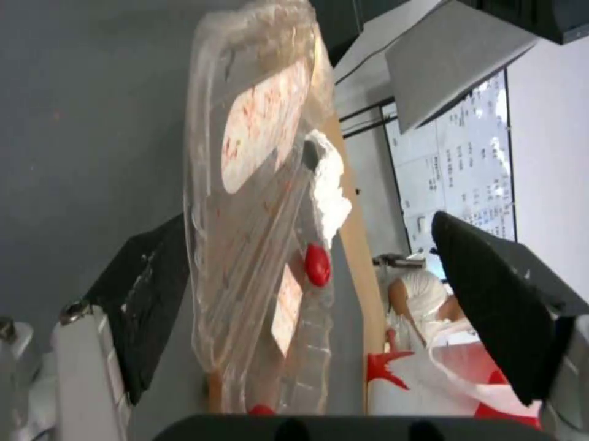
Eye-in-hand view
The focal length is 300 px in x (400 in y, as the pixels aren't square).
The distance between the camera and pixel <400, 234> comes out to 3.47 meters.
Of pixel <410, 280> and pixel <384, 128>, the more distant from the viewpoint is pixel <384, 128>.
Pixel <87, 115> is at a depth of 0.12 meters.
Pixel <116, 128> is at a depth of 0.14 meters.
Out of pixel <552, 96> and pixel <370, 198>, closest to the camera is pixel <552, 96>.
A straight line from pixel <87, 115> to pixel <370, 198> would be 3.39 meters long.
